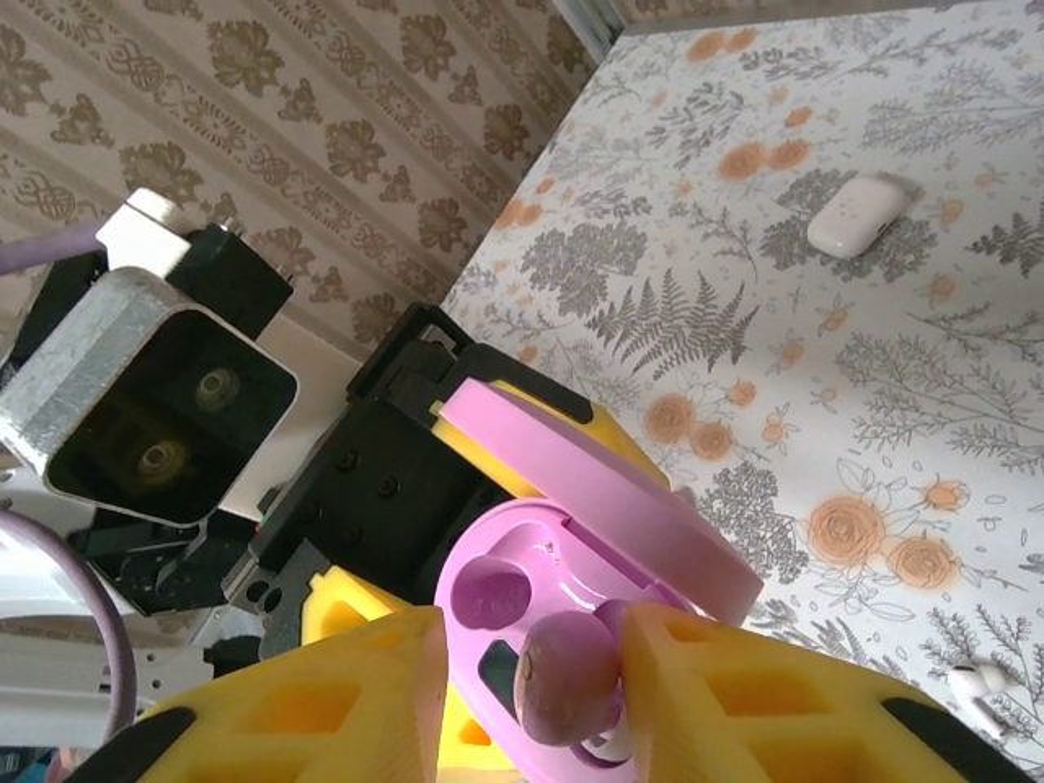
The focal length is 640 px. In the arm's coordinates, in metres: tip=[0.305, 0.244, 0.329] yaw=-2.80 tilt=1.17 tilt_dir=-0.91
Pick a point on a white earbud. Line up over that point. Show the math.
White earbud: at (982, 694)
Where the gripper would land: (534, 633)
Gap right in the image ≈ 0.032 m
Gap up in the image ≈ 0.028 m, after correcting for the viewing angle (in raw pixels, the point is below the landing spot)
Image right, in the arm's axes = (cos(yaw), sin(yaw)) = (cos(-2.80), sin(-2.80)) = (-0.942, -0.335)
Image up, in the arm's axes = (-sin(yaw), cos(yaw)) = (0.335, -0.942)
Move = gap right * image right + gap up * image up = 0.032 * (-0.942, -0.335) + 0.028 * (0.335, -0.942) = (-0.021, -0.037) m
Target = tip + move = (0.305, 0.244) + (-0.021, -0.037) = (0.284, 0.207) m
Length of the move = sqrt((-0.021)^2 + (-0.037)^2) = 0.043 m
Lined up to begin with (within 0.02 m)? 0.043 >= 0.02, so no
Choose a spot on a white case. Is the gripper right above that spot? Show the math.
White case: at (857, 214)
Where the gripper would land: (534, 633)
Gap right in the image ≈ 0.071 m
Gap up in the image ≈ 0.318 m
Image right, in the arm's axes = (cos(yaw), sin(yaw)) = (cos(-2.80), sin(-2.80)) = (-0.942, -0.335)
Image up, in the arm's axes = (-sin(yaw), cos(yaw)) = (0.335, -0.942)
Move = gap right * image right + gap up * image up = 0.071 * (-0.942, -0.335) + 0.318 * (0.335, -0.942) = (0.040, -0.323) m
Target = tip + move = (0.305, 0.244) + (0.040, -0.323) = (0.345, -0.079) m
Length of the move = sqrt(0.040^2 + (-0.323)^2) = 0.325 m
Lined up (within 0.02 m)? 0.325 >= 0.02, so no
